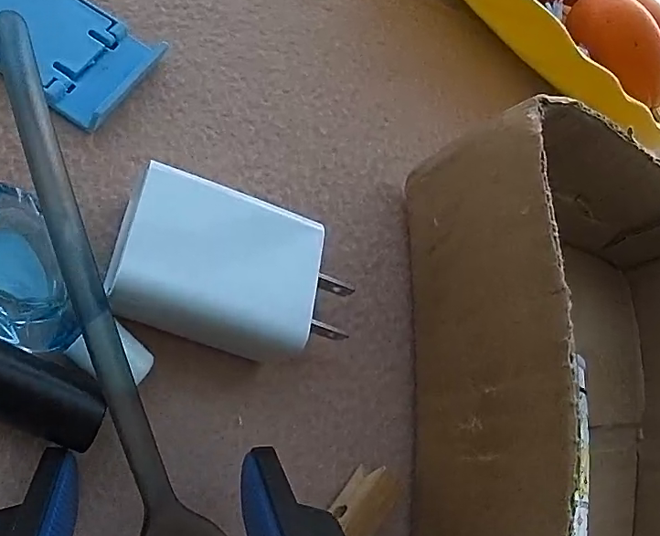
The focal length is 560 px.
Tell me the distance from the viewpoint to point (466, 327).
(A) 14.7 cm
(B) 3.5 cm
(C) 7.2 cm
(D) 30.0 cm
A
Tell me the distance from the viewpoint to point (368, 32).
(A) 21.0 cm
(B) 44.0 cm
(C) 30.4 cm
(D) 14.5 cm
A
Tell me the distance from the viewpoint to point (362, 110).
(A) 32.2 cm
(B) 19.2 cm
B
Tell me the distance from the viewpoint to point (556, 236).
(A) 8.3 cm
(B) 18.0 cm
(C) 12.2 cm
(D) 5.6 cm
C
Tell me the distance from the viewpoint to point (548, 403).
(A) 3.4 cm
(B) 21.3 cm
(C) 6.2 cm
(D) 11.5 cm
D
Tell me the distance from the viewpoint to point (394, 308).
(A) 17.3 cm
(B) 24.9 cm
A
